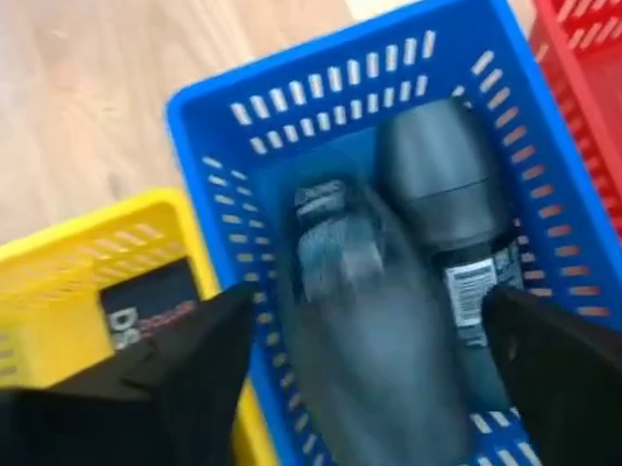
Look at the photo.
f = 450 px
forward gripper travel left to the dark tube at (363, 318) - 2.5 cm
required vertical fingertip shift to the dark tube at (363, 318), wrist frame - 2.1 cm down
